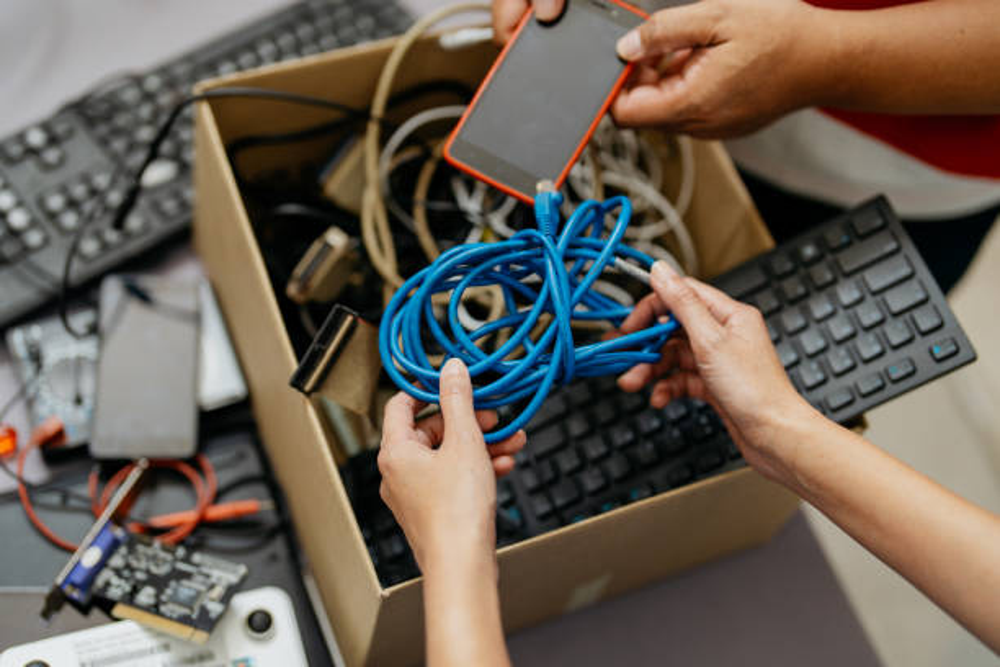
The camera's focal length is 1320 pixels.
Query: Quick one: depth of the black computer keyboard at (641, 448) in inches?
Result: 34.5
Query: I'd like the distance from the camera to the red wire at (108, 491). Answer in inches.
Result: 35.7
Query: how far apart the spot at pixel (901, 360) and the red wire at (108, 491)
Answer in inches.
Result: 21.1
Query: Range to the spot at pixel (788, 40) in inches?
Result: 33.4
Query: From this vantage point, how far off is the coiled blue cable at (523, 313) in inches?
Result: 32.2
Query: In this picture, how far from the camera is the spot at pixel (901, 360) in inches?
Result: 33.4
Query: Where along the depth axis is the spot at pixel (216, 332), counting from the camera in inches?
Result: 38.3
